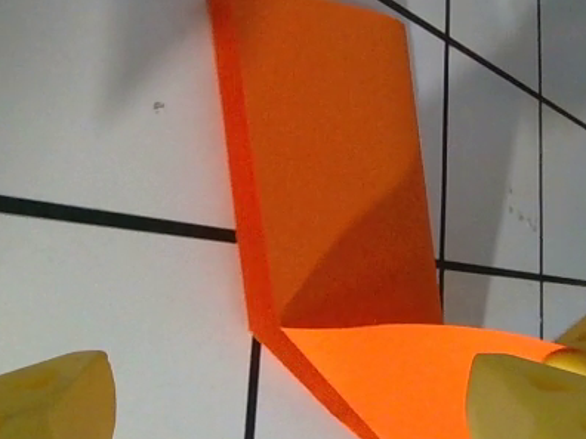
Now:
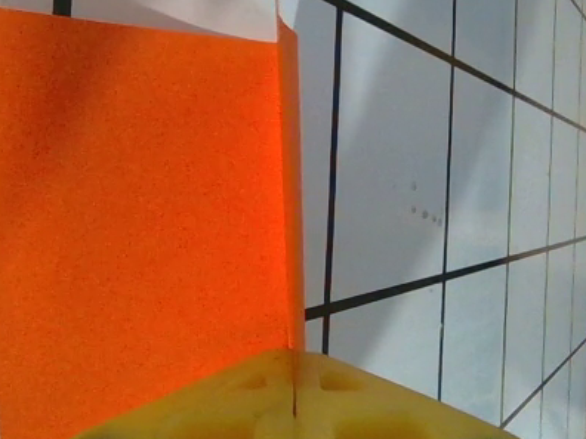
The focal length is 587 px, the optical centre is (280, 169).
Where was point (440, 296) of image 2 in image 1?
[538, 294]
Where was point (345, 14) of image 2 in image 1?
[451, 49]
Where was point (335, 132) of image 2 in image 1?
[446, 132]
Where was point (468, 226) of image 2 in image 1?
[561, 240]
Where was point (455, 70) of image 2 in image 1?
[542, 105]
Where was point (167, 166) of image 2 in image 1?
[341, 121]
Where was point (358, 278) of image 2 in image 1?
[467, 249]
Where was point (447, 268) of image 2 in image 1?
[544, 271]
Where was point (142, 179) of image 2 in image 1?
[327, 126]
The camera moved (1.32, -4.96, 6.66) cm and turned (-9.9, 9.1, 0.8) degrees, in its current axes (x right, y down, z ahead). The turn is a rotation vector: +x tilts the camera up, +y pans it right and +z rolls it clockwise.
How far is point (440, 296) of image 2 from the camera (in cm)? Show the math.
In image 1: (538, 294)
Lens distortion: small
Corrected for the turn = (538, 294) rotated by (9.9, -9.1, -0.8) degrees = (430, 184)
Shift in y = 184 - 296 = -112 px
Pixels from centre = 184 - 169 = 15 px
Depth = (focal length × move down - pixels from centre × move ahead) / shift = (587 × (-4.96) - 15 × 6.66) / (-112) = (-2911.52 - 99.9) / (-112) = -3011.42 / (-112) = 26.9 cm
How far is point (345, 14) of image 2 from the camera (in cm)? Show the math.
In image 1: (451, 49)
Lens distortion: small
Corrected for the turn = (451, 49) rotated by (9.9, -9.1, -0.8) degrees = (357, -58)
Shift in y = -58 - 14 = -72 px
Pixels from centre = -58 - 169 = -227 px
Depth = (focal length × move down - pixels from centre × move ahead) / shift = (587 × (-4.96) - (-227) × 6.66) / (-72) = (-2911.52 - (-1511.82)) / (-72) = -1399.7 / (-72) = 19.4 cm
